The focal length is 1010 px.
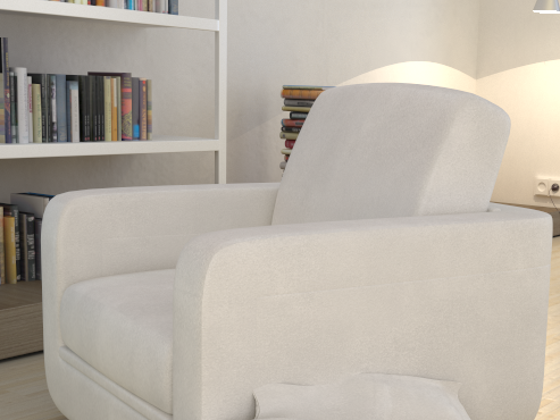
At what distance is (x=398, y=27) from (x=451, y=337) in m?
3.95

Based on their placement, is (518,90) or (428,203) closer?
(428,203)

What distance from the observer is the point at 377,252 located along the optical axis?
1.95 meters

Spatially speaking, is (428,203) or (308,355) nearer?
(308,355)

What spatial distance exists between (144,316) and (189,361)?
0.27m

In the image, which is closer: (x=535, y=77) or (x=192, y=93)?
(x=192, y=93)

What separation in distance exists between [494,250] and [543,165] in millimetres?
4320

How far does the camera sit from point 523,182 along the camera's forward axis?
20.8 ft

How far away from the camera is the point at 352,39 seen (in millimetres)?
5461

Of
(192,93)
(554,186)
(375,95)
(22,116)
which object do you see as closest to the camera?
(375,95)

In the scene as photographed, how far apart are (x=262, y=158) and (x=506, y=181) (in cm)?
209

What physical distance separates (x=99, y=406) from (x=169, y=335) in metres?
0.40

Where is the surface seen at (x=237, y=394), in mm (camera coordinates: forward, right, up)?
(1827, -76, -334)

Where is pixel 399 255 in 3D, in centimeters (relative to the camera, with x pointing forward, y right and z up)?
(197, 23, -9)

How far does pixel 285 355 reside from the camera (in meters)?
1.87

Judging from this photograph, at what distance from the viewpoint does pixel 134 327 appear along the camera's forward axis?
2054 millimetres

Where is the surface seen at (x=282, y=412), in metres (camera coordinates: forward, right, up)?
(1.85, 0.00, -0.37)

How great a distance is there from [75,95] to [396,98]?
5.13 feet

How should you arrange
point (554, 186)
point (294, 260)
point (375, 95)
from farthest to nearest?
point (554, 186) > point (375, 95) > point (294, 260)

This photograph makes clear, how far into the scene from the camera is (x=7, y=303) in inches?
125

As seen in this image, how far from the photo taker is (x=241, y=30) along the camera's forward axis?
4804 mm

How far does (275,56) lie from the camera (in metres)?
5.00

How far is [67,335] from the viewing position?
7.87 feet
